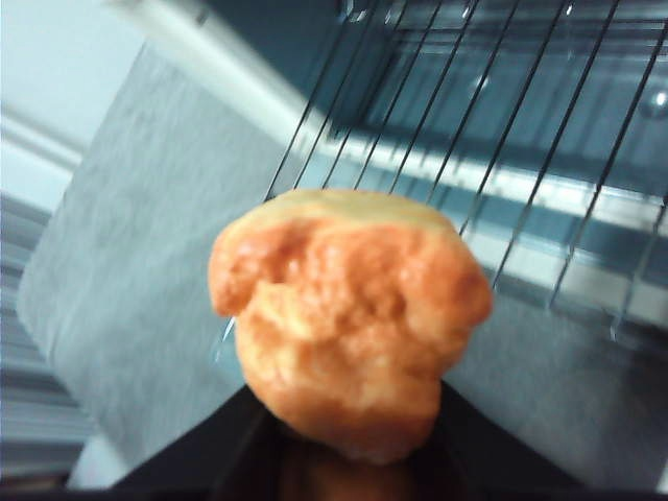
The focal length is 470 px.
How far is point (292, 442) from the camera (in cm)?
9.2
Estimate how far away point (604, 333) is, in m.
0.232
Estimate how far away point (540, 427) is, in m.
0.235
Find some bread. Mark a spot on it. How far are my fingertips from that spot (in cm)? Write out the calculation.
Where the fingertips would meet: pixel (346, 362), depth: about 12.3 cm
Bread: pixel (350, 313), depth: about 7.2 cm
Forward = object depth - fingertip depth = 7.2 - 12.3 = -5.1 cm
Right of the fingertips: about 0.0 cm
Down from the fingertips: about -2.0 cm
Total distance = sqrt(forward^2 + right^2 + down^2) = sqrt((-5.1)^2 + 0.0^2 + (-2.0)^2) = 5.5 cm
